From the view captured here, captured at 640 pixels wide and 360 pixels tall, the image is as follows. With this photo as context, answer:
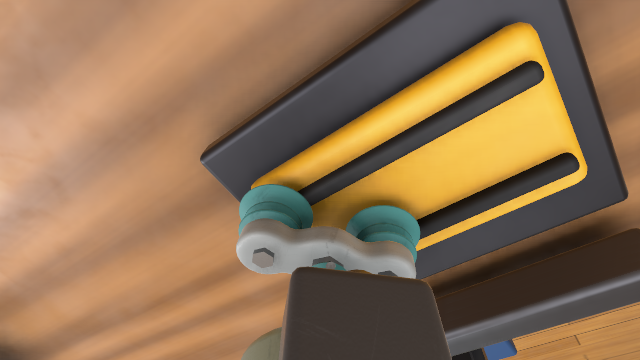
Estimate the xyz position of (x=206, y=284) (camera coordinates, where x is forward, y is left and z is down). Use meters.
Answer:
(0.261, 0.085, 0.078)

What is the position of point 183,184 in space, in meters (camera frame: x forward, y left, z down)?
(0.202, 0.079, 0.003)

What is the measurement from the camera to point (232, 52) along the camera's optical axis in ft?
0.510

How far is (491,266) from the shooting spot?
9.72 inches

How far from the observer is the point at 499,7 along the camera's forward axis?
12.2 centimetres

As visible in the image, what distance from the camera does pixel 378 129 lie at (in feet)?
0.445

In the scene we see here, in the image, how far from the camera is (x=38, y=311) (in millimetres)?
284

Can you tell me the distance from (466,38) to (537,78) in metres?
0.029

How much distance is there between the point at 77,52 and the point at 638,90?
26.1 centimetres

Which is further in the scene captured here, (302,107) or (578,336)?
(578,336)

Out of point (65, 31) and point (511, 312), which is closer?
point (65, 31)

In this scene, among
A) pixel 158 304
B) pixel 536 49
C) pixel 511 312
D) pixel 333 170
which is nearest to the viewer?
pixel 536 49

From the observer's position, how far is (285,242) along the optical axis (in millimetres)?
129

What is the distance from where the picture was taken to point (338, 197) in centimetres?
15.4

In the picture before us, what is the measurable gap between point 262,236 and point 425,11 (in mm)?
100

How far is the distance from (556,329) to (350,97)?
7.300ft

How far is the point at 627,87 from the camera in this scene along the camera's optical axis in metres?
0.165

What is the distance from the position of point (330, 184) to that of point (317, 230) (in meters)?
0.022

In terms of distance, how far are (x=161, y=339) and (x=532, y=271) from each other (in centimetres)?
30.3

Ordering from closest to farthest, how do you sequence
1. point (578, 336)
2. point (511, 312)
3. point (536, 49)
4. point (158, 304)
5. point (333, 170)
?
1. point (536, 49)
2. point (333, 170)
3. point (511, 312)
4. point (158, 304)
5. point (578, 336)

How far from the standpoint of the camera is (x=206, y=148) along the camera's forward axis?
0.560 feet

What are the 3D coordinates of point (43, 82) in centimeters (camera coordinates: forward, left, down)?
(16.4, 13.1, -4.6)

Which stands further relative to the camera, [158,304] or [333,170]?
[158,304]
